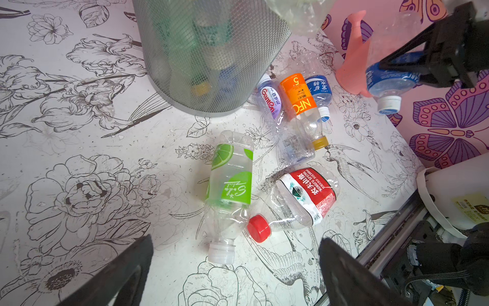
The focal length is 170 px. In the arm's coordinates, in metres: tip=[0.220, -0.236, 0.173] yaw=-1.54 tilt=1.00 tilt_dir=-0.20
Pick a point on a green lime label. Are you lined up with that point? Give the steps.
Green lime label: at (236, 191)
Spot straight below the gripper: (196, 247)
Error right in the image: about 0.037 m
Error up in the image: about 0.059 m
Image right, in the arm's axes = (cos(yaw), sin(yaw)) = (cos(-1.54), sin(-1.54)) = (0.031, -1.000)
Image up, in the arm's axes = (-sin(yaw), cos(yaw)) = (1.000, 0.031)
Move = error right * image right + error up * image up = 0.037 * (0.031, -1.000) + 0.059 * (1.000, 0.031) = (0.060, -0.035) m
Goal = tip + move = (0.220, -0.236) + (0.060, -0.035) = (0.280, -0.271) m
Distance to move = sqrt(0.060^2 + (-0.035)^2) = 0.069 m
Lined up (within 0.02 m)? 0.069 >= 0.02, so no
